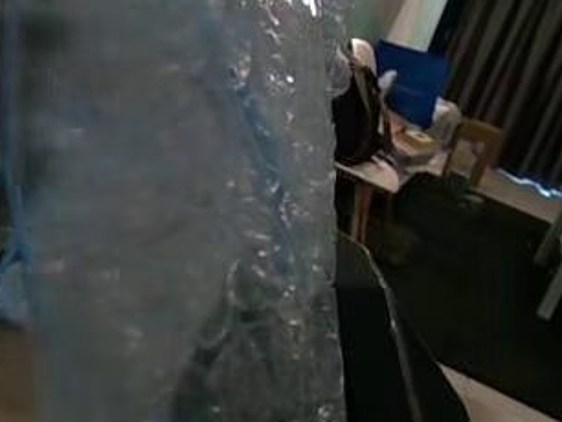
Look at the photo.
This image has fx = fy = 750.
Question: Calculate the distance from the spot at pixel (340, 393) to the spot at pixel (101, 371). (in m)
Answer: ~0.026m

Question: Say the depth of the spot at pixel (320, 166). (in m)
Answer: ~0.087m

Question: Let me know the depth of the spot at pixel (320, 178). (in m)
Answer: ~0.086m

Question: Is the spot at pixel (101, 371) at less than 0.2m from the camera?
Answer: yes

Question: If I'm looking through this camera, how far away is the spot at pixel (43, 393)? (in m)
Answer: ~0.086m

